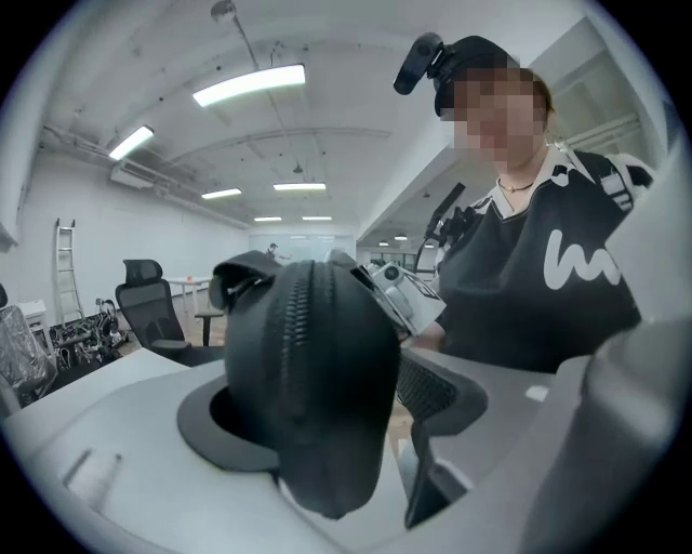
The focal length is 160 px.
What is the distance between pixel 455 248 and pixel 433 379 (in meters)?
0.274

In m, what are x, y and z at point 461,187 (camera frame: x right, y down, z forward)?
(0.230, -0.168, 0.254)

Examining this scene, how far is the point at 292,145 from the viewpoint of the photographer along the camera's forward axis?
2.466 m

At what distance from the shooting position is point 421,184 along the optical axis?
2004 millimetres

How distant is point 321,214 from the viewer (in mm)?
5097

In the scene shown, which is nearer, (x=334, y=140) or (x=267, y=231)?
(x=334, y=140)

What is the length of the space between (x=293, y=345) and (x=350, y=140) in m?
3.292

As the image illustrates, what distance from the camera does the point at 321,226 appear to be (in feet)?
17.124

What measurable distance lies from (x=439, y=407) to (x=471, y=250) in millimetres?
245

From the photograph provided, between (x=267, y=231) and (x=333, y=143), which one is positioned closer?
(x=333, y=143)

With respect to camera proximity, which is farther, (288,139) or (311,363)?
(288,139)

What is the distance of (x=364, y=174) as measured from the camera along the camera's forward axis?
11.404 feet

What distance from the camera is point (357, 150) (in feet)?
8.662

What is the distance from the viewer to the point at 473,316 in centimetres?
19.3

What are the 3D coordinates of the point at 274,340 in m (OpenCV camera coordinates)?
(-0.028, 0.028, 0.063)

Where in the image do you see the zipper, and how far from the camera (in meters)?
(307,346), 0.063 meters

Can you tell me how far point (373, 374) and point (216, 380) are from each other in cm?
7.6

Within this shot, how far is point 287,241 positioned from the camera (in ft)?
17.120
